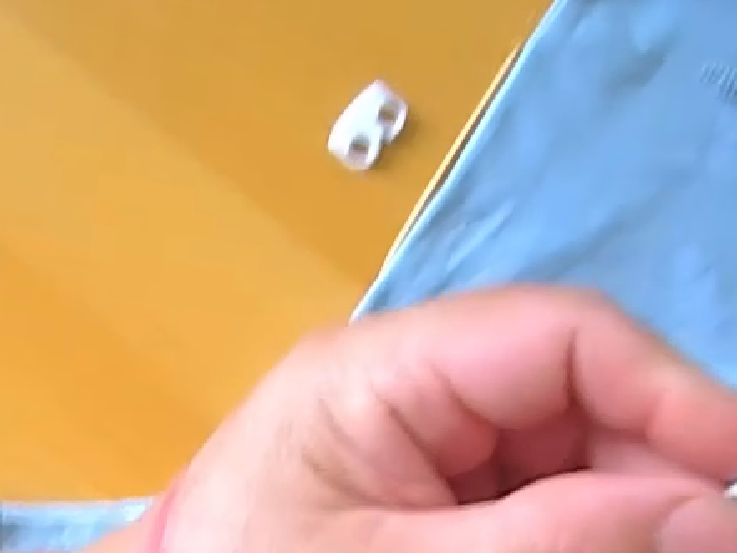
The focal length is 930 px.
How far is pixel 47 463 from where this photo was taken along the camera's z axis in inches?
8.83

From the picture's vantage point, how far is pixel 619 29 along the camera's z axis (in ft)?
0.723

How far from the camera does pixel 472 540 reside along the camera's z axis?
0.453ft

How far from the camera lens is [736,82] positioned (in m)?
0.221

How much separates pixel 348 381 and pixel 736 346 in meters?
0.118

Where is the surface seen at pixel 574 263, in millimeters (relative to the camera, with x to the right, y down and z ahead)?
(48, -3, 221)

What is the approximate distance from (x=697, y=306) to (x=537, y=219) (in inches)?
1.71

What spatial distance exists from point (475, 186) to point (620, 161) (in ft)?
0.113

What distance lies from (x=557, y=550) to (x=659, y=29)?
0.447 feet

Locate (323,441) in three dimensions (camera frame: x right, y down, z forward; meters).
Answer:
(-0.007, 0.026, 0.145)

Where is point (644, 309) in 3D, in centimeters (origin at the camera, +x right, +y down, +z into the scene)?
(6.5, 0.8, 22.3)

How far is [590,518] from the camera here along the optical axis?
13.6cm

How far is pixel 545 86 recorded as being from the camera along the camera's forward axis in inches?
8.65

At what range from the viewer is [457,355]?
14.4cm

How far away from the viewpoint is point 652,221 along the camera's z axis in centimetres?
22.3

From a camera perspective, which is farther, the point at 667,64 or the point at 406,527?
the point at 667,64

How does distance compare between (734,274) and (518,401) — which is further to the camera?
(734,274)

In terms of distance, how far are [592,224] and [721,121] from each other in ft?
0.127

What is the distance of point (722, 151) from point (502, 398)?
11.1cm

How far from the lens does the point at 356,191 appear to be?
224 mm
